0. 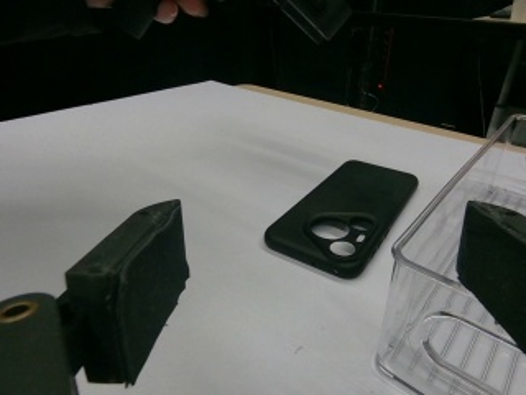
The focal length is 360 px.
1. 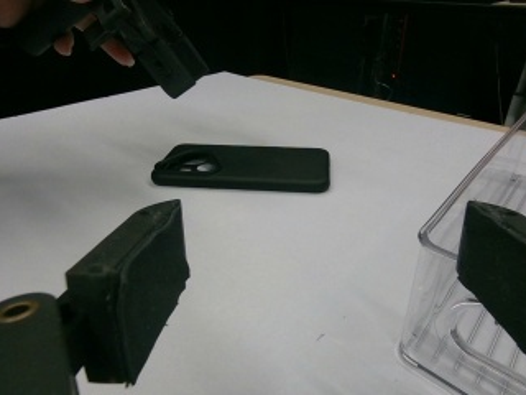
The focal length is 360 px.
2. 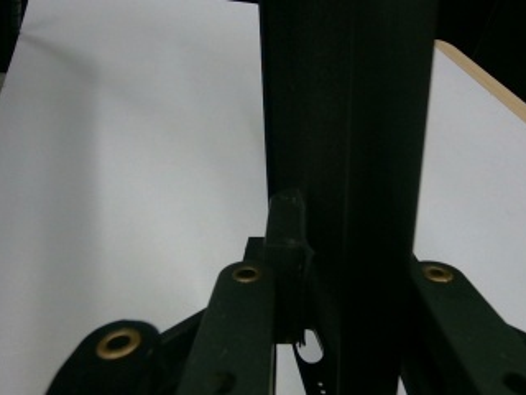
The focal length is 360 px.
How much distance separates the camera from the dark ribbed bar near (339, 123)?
approx. 5.8 cm
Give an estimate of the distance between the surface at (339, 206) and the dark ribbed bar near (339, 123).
approx. 1.4 cm
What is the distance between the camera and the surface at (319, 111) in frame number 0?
approx. 55.5 cm
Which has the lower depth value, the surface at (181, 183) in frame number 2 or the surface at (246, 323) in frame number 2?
the surface at (246, 323) in frame number 2
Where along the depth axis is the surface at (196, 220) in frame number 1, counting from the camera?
approx. 28.7 cm
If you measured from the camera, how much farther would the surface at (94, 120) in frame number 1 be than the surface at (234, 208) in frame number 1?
approx. 19.3 cm
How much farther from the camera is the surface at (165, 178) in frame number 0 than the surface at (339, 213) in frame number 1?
7.9 cm
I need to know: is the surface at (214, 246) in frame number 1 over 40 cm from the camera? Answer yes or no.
no
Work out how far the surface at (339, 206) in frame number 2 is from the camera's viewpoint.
approx. 6.2 cm
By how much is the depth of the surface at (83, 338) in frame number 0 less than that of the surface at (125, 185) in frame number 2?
16.2 cm
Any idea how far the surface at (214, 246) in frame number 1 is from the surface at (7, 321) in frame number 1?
approx. 20.2 cm
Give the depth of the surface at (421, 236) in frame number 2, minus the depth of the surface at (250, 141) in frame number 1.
-18.3 cm
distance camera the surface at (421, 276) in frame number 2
approx. 7.2 cm
